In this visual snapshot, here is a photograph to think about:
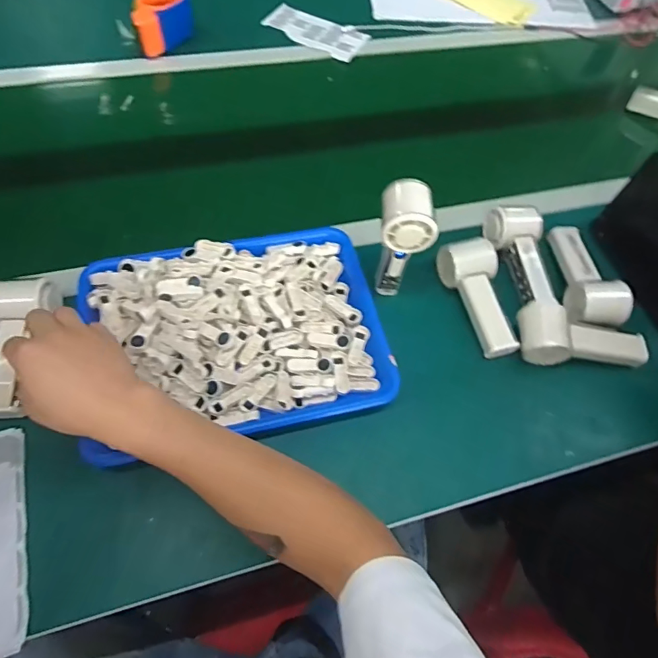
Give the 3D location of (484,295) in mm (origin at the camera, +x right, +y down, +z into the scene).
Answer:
(191, -41, 571)

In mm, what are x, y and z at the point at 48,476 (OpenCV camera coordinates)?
(-280, 147, 462)

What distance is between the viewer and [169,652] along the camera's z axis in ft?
1.890

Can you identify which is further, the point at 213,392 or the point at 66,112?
the point at 66,112

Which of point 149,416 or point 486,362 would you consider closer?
point 149,416

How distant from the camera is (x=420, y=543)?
67.1cm

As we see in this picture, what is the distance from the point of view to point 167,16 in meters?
0.802

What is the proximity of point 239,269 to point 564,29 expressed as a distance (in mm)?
907

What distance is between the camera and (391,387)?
1.696 feet

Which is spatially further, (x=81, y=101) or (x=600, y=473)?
(x=81, y=101)

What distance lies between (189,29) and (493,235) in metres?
0.700

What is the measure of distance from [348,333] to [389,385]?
79 millimetres

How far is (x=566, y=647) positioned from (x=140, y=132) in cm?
120.6

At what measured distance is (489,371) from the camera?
0.579 m

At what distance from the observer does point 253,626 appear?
692 mm

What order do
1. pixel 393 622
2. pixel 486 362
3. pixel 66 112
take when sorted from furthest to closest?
1. pixel 66 112
2. pixel 486 362
3. pixel 393 622

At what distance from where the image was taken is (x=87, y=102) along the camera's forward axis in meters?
0.850

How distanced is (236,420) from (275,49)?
0.718 meters

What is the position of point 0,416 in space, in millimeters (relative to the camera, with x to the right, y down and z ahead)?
(-344, 91, 485)

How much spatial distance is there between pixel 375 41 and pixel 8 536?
3.131 ft

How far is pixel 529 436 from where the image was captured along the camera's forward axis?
0.533 metres

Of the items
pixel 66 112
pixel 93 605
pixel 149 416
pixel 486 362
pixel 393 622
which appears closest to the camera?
pixel 393 622

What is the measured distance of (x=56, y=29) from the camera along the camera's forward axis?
3.072 feet
